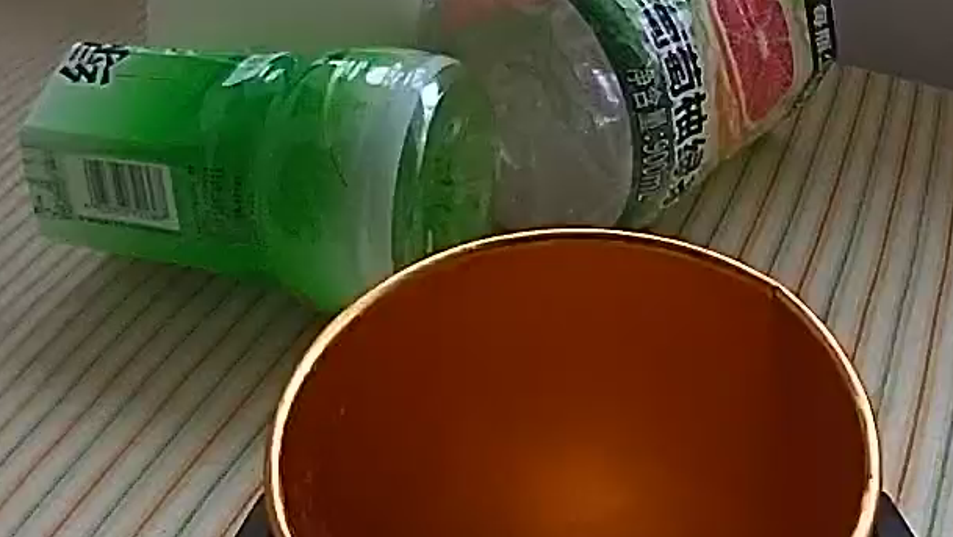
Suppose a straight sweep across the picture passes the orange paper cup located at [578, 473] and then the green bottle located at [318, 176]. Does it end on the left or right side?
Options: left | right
left

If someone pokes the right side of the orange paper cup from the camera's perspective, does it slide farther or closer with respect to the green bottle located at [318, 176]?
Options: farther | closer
closer

